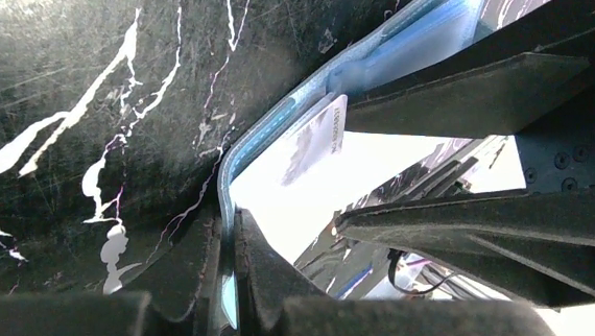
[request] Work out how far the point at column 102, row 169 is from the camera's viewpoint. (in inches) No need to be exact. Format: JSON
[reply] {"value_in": 4}
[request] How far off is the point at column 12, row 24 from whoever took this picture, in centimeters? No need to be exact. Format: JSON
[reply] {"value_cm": 7}
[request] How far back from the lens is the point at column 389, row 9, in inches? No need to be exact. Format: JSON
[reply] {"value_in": 7}
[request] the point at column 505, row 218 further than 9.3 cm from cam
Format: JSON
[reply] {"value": true}
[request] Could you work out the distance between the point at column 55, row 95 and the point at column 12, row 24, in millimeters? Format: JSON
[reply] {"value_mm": 16}
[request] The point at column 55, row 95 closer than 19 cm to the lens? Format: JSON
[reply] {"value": true}
